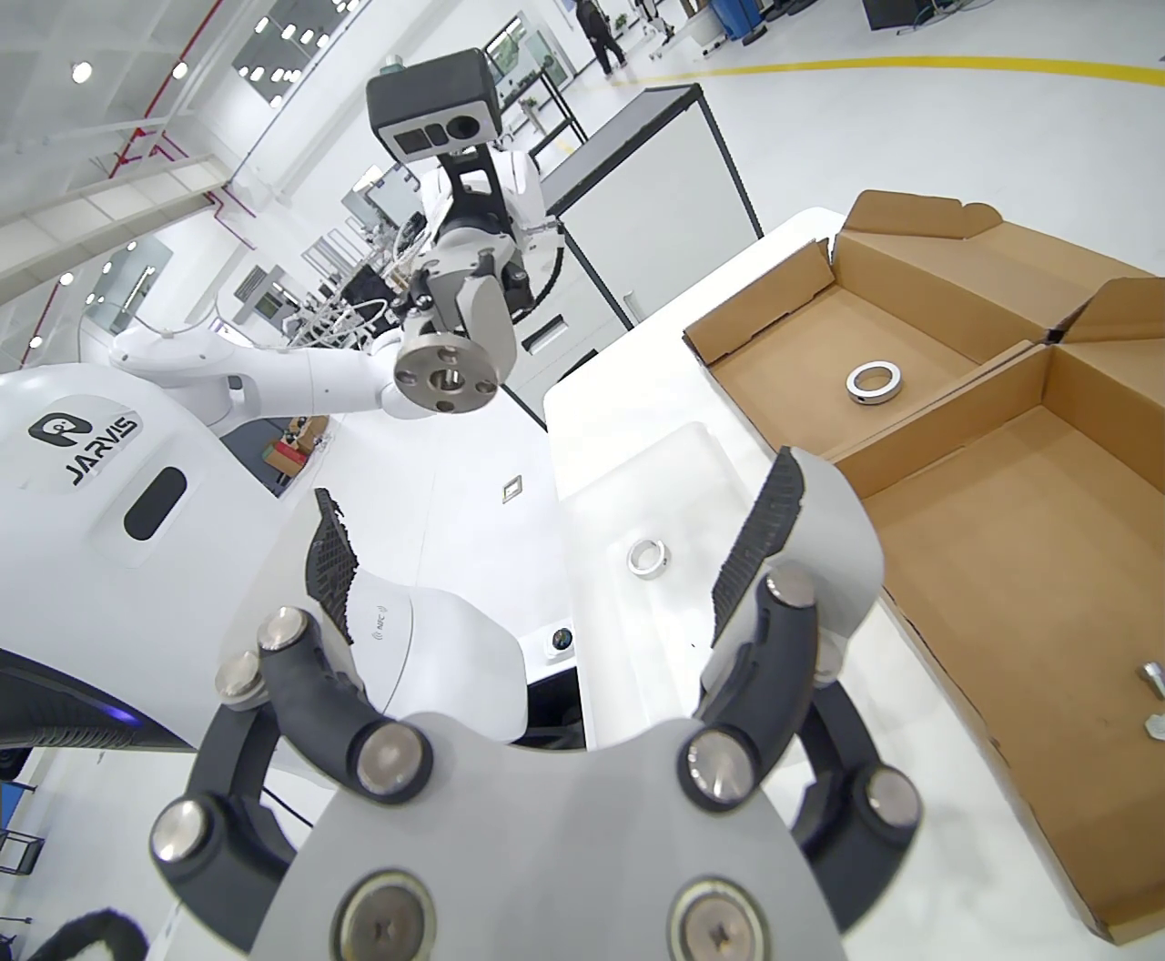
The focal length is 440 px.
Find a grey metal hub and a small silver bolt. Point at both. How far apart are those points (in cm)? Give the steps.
Grey metal hub: at (442, 371), depth ≈ 23.1 cm
Small silver bolt: at (179, 829), depth ≈ 5.3 cm
Offset in the image plane ≈ 9.7 cm
Depth offset = 23.1 - 5.3 = 17.8 cm
Distance = sqrt(offset in the image plane^2 + depth offset^2) = sqrt(9.7^2 + 17.8^2) = 20.3 cm
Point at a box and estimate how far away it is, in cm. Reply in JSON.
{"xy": [1013, 501], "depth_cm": 31.5}
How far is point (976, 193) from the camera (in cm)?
140.1
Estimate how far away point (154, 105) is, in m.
4.509
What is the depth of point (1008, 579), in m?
0.290
